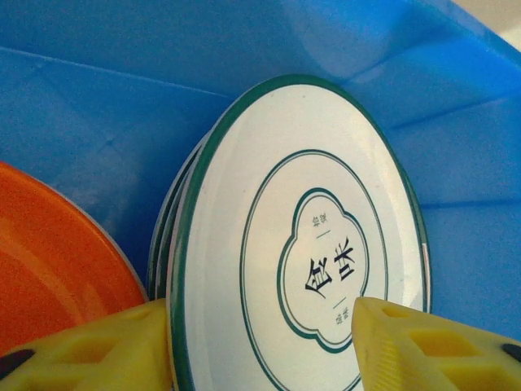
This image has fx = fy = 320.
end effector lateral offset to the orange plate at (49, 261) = 2.4 inches left
